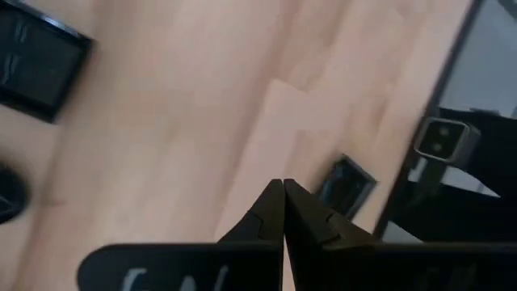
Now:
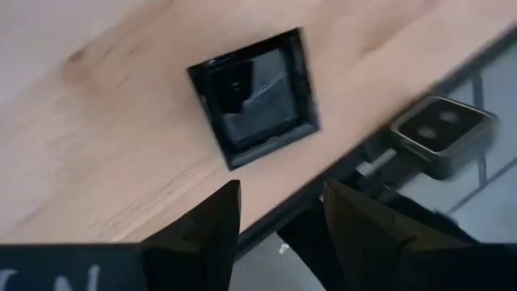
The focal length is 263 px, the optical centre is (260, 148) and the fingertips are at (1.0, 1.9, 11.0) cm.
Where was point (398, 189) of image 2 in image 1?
[441, 181]
